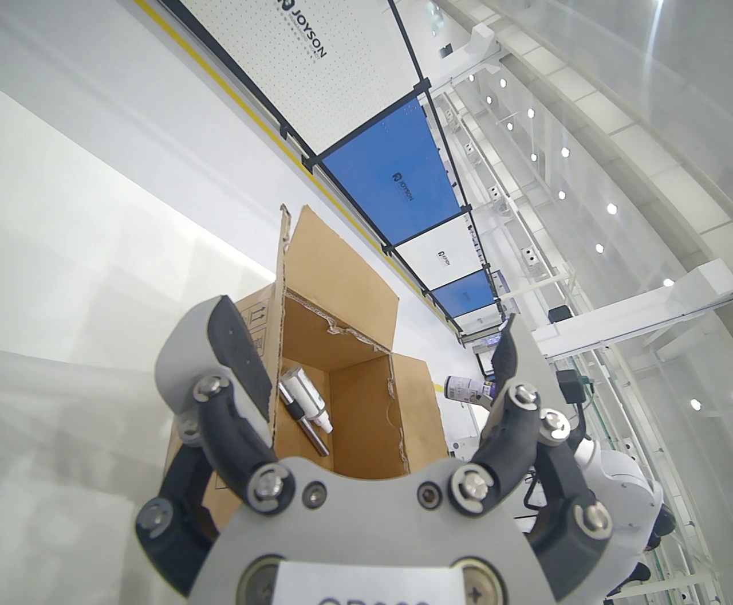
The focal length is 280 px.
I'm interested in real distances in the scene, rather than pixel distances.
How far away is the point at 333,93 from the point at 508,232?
6.380 metres

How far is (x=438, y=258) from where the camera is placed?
3.683 m

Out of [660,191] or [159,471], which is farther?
[660,191]

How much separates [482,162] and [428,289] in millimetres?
5023

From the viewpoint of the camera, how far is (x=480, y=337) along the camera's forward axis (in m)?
6.080

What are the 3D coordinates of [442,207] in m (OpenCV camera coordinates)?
(0.731, -1.023, 2.928)

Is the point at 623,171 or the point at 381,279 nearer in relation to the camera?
the point at 381,279

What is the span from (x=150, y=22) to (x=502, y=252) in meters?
7.344

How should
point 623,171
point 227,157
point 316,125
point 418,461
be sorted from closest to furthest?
point 418,461
point 227,157
point 316,125
point 623,171

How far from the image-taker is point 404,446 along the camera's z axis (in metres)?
0.458

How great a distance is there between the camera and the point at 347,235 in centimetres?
260.0

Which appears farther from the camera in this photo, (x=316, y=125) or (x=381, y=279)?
(x=316, y=125)

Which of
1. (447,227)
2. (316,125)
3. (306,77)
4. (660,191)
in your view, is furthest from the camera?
(660,191)

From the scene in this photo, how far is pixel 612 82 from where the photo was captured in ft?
18.129

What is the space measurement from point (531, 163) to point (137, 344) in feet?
31.330

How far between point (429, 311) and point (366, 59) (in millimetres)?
3263

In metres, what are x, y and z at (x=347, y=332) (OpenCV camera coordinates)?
(-0.043, 0.049, 0.442)

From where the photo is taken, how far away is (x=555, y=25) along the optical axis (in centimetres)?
612.5

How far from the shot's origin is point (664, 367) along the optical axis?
6.523 metres

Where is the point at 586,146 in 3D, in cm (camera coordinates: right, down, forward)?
(526.2, -389.9, 648.0)

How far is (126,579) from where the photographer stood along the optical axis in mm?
223

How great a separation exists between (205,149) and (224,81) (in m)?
0.748

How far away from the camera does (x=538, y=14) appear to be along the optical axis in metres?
6.391
